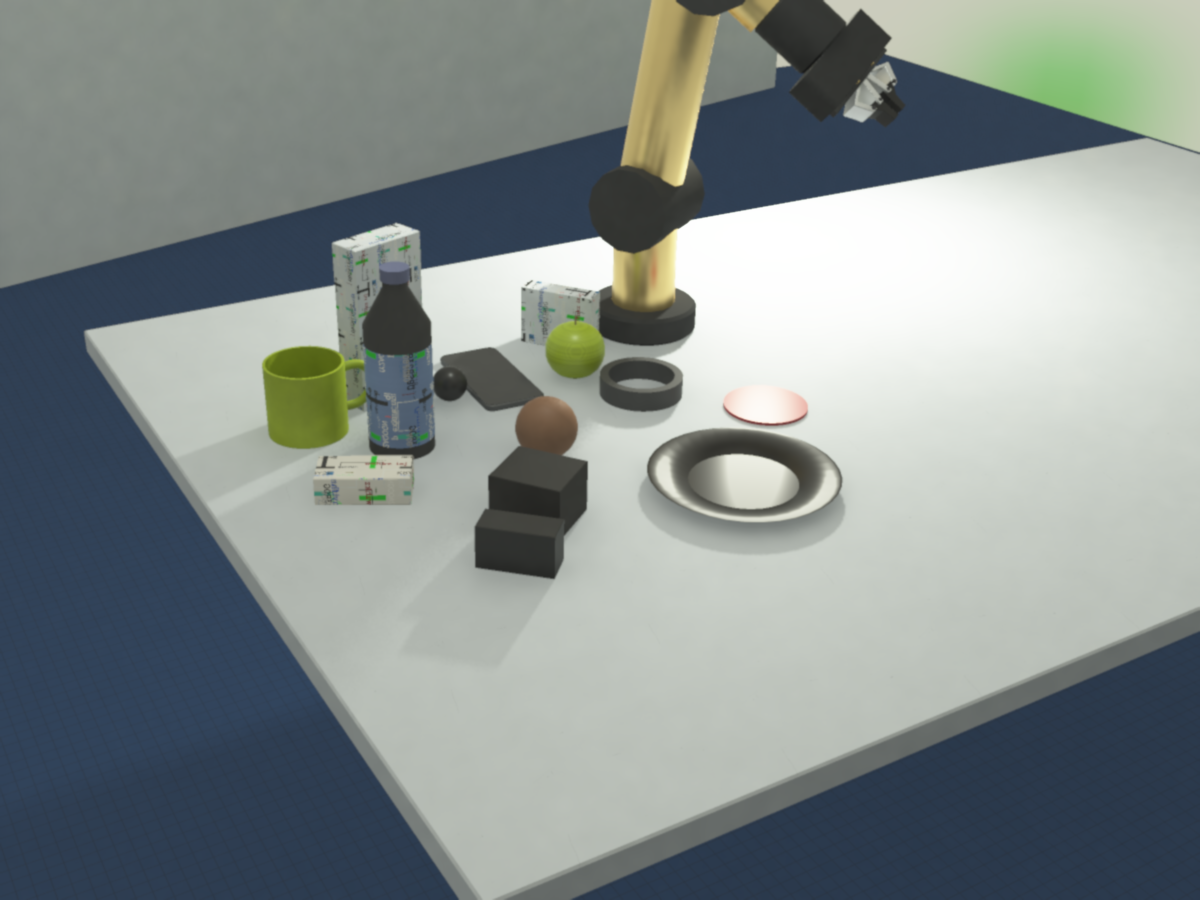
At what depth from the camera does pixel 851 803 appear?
242.5cm

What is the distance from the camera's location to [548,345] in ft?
5.432

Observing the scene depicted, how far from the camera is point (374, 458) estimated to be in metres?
1.433

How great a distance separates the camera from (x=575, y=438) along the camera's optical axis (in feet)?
4.887

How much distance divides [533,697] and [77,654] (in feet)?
6.101

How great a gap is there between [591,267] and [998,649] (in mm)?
953

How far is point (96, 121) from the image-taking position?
4.386m

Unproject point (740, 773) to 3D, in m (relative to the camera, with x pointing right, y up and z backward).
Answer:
(0.105, -0.243, -1.075)

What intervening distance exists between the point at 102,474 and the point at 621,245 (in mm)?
2043

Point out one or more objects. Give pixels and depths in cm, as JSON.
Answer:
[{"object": "mug", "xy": [308, 400], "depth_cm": 148.5}]

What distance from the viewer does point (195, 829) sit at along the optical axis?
233.3 centimetres

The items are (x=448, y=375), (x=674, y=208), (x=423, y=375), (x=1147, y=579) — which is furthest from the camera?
(x=674, y=208)

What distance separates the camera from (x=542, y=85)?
5686 mm

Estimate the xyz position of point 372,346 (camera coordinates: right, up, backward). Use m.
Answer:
(-0.228, 0.104, -1.439)

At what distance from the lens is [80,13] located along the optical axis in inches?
166.67

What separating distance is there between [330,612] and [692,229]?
1085mm

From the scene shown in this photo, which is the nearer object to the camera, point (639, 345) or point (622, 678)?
point (622, 678)

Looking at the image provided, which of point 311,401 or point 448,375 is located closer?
point 311,401
